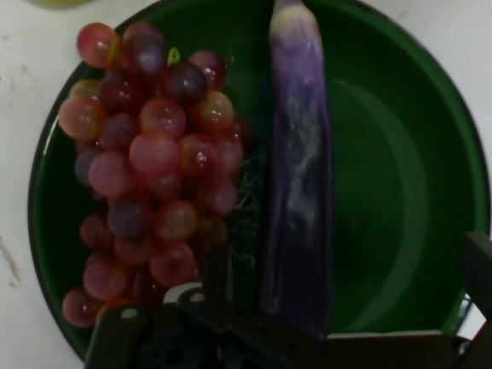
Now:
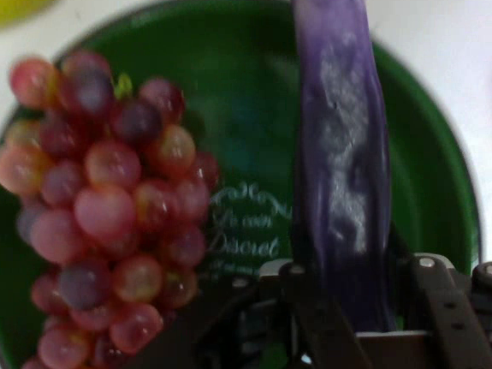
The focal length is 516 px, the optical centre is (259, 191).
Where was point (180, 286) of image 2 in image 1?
[213, 231]
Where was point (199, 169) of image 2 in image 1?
[235, 133]
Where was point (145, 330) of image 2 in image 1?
[179, 265]
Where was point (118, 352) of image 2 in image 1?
[153, 286]
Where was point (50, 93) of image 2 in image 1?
[111, 55]
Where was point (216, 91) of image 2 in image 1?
[254, 67]
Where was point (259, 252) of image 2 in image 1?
hidden
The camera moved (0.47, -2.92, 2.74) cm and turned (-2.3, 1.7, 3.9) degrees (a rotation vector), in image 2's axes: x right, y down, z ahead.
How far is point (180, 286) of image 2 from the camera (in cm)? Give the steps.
In image 1: (213, 231)
Lens distortion: small
Corrected for the turn = (213, 231) rotated by (2.3, -1.7, -3.9) degrees = (200, 214)
Parallax in y = 214 - 286 = -72 px
Pixels from centre = 214 - 191 = 23 px
Depth = (focal length × move down - pixels from centre × move ahead) / parallax = (516 × (-2.92) - 23 × 2.74) / (-72) = (-1506.72 - 63.02) / (-72) = -1569.74 / (-72) = 21.8 cm
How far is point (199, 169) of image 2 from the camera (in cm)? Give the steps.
In image 1: (235, 133)
Lens distortion: small
Corrected for the turn = (235, 133) rotated by (2.3, -1.7, -3.9) degrees = (215, 114)
Parallax in y = 114 - 169 = -55 px
Pixels from centre = 114 - 191 = -77 px
Depth = (focal length × move down - pixels from centre × move ahead) / parallax = (516 × (-2.92) - (-77) × 2.74) / (-55) = (-1506.72 - (-210.98)) / (-55) = -1295.74 / (-55) = 23.6 cm
